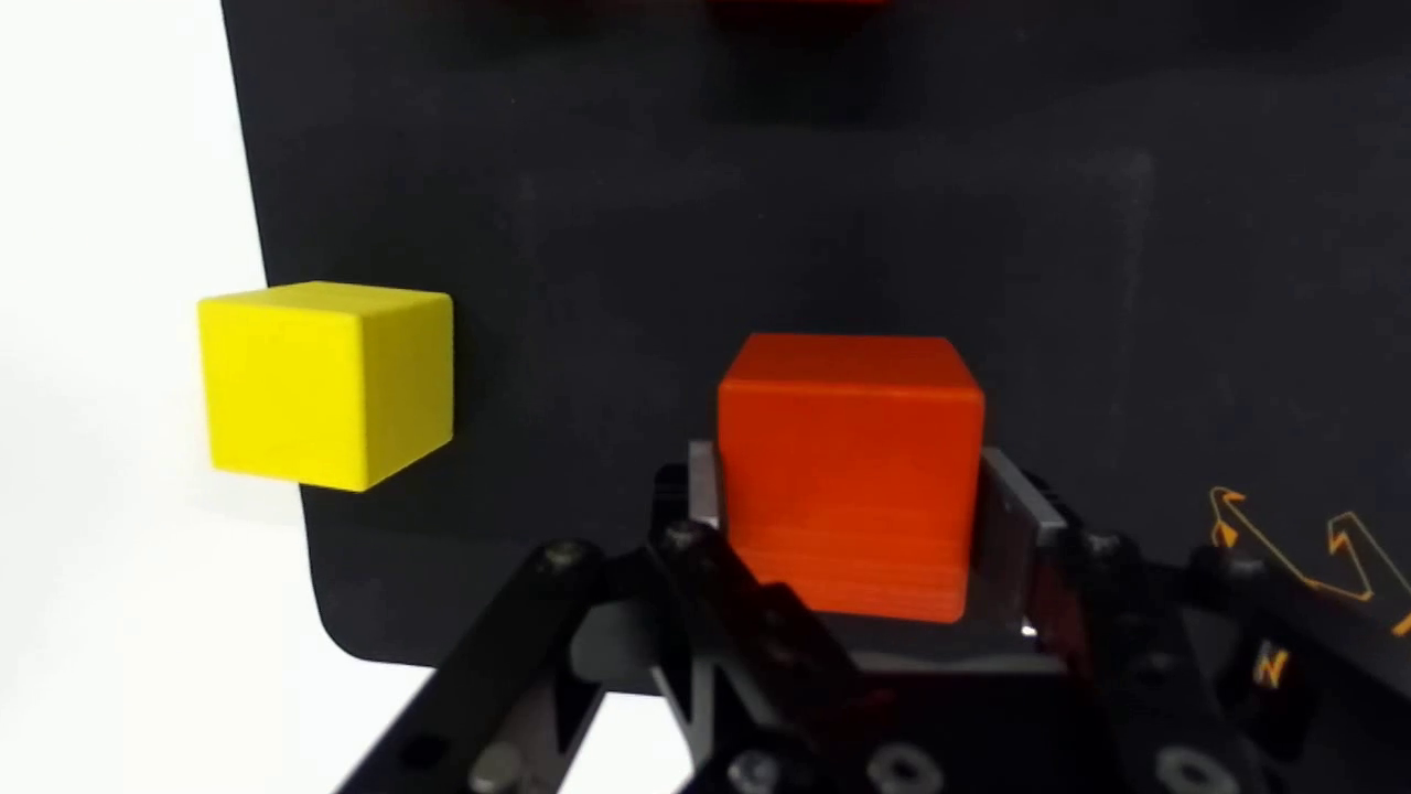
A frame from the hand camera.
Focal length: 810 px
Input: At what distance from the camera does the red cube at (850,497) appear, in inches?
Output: Maybe 6.3 in.
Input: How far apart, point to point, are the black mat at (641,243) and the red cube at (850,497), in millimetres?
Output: Around 115 mm.
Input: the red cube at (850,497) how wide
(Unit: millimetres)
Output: Around 50 mm, I'd say.
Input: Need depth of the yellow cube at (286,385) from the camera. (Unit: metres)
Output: 0.215 m, roughly.
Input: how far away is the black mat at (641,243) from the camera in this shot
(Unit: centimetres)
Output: Estimated at 24.1 cm.
